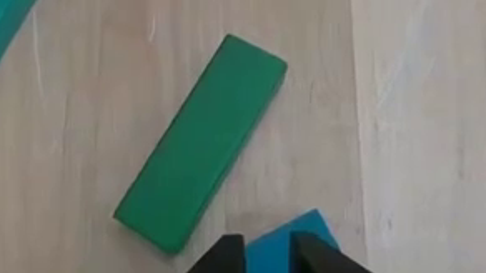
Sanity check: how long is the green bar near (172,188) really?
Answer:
7.3 cm end to end.
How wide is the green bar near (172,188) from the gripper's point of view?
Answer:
2.4 cm
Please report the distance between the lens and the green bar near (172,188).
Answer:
Its depth is about 17.6 cm.
